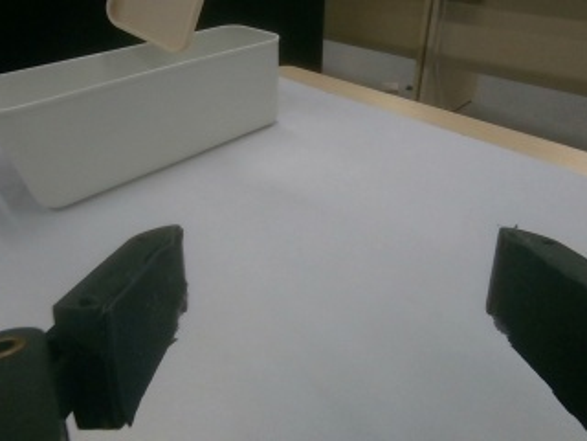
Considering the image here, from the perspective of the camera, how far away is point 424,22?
147.8 centimetres

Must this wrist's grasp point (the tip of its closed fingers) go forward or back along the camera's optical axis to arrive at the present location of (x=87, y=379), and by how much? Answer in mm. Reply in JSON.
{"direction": "back", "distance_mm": 47}

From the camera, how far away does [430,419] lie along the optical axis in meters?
0.19

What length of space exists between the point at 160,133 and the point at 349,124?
20.8 centimetres

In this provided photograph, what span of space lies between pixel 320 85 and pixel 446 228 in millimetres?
366

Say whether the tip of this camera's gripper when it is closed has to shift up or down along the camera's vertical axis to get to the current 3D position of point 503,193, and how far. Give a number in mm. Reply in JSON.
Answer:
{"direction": "up", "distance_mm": 29}

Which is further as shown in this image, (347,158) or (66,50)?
(66,50)

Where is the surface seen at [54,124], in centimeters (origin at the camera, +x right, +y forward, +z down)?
(-18.1, 30.3, -7.3)

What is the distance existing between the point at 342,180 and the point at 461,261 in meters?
0.13

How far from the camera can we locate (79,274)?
281mm

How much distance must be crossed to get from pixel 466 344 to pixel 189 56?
40.5 cm

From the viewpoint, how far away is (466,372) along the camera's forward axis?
0.21 metres

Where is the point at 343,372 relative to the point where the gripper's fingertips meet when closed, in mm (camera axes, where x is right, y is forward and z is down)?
(17, 102, 75)

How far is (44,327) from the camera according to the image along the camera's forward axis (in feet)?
0.80

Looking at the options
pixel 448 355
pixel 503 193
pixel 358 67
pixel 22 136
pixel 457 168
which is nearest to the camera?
pixel 448 355

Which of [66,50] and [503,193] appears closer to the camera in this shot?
[503,193]

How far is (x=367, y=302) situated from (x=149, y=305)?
0.19m

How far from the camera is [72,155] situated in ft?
1.06

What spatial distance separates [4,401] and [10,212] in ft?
1.17

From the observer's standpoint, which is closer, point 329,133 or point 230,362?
point 230,362

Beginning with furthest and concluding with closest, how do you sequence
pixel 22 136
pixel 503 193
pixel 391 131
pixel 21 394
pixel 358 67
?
pixel 358 67 → pixel 391 131 → pixel 503 193 → pixel 22 136 → pixel 21 394

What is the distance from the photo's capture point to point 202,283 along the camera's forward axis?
0.885 feet

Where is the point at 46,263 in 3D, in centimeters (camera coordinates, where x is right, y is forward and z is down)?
(-17.8, 29.0, 3.1)

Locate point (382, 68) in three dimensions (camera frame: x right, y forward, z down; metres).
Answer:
(0.417, 1.853, -0.708)

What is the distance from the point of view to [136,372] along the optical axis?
2.84 inches

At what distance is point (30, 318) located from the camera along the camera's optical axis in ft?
0.83

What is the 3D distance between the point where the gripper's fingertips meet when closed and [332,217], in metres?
0.21
